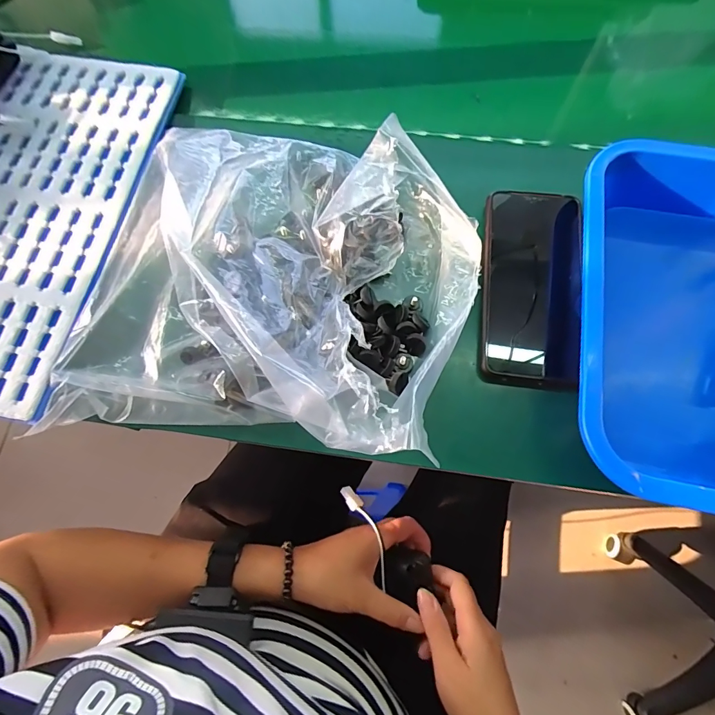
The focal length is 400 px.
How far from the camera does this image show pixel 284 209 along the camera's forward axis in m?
0.298

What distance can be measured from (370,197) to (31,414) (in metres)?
0.296

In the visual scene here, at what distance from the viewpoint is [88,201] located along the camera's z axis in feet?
1.131

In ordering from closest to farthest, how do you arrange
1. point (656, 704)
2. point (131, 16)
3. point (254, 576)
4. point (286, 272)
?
1. point (286, 272)
2. point (254, 576)
3. point (131, 16)
4. point (656, 704)

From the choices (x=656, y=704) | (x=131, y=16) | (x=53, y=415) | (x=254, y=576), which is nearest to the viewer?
(x=53, y=415)

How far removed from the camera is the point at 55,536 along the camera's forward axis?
1.082 ft

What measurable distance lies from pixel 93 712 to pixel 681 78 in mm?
885

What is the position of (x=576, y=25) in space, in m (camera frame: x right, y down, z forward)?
(0.294, -0.446, 0.540)

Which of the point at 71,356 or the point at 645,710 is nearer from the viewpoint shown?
the point at 71,356

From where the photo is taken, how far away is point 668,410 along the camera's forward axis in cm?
31.0

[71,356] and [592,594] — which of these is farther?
[592,594]

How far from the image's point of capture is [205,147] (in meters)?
0.326

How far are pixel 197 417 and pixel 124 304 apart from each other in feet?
0.343

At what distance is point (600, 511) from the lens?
37.25 inches

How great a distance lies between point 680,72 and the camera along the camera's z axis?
559mm

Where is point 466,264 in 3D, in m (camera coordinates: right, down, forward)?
(0.085, -0.073, 0.314)

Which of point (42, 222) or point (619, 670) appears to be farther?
point (619, 670)

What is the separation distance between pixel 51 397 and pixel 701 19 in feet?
2.674

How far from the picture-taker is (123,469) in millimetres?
1530

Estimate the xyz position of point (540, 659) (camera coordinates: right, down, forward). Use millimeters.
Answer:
(405, 669, 889)

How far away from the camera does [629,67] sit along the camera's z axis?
0.568 metres

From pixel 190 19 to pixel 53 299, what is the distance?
67.4cm

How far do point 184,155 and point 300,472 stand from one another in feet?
1.109
